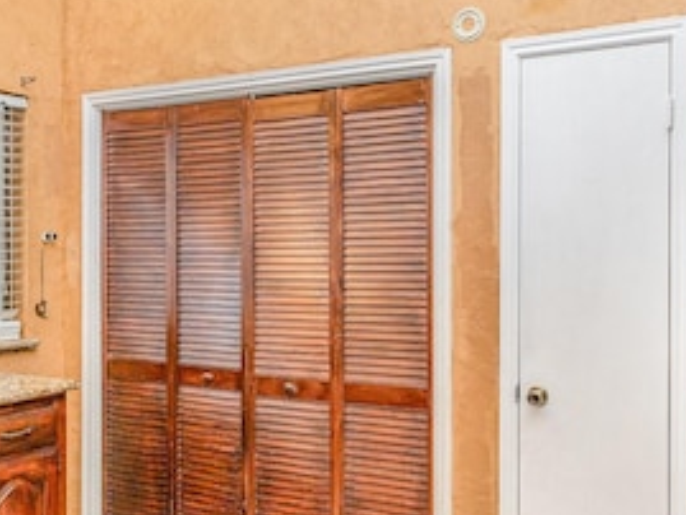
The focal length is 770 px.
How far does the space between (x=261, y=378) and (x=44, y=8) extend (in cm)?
201

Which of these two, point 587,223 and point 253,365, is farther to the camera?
point 253,365

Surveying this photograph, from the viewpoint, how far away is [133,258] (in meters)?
3.48

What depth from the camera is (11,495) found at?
2583mm

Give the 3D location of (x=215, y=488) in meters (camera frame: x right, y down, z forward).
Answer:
(-0.55, 1.00, 3.27)

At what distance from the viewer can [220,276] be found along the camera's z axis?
3.25m

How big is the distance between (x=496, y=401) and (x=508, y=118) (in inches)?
38.6

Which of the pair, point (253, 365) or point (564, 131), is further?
point (253, 365)

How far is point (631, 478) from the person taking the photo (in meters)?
2.45

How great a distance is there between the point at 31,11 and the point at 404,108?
6.10 feet

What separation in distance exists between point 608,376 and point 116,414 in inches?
86.8

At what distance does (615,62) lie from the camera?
2500 mm

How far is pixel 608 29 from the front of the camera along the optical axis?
2.51 metres

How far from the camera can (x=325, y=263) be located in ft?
9.91

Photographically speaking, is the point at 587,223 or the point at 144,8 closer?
the point at 587,223

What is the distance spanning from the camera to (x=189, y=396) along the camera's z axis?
3.33 m

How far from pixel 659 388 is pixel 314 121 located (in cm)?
159

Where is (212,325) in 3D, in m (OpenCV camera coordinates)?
(-0.56, 0.29, 3.27)

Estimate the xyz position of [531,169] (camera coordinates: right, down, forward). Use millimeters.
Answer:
(638, -295, 2610)

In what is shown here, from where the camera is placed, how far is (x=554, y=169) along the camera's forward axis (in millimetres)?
2574

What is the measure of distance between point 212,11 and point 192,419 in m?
1.75
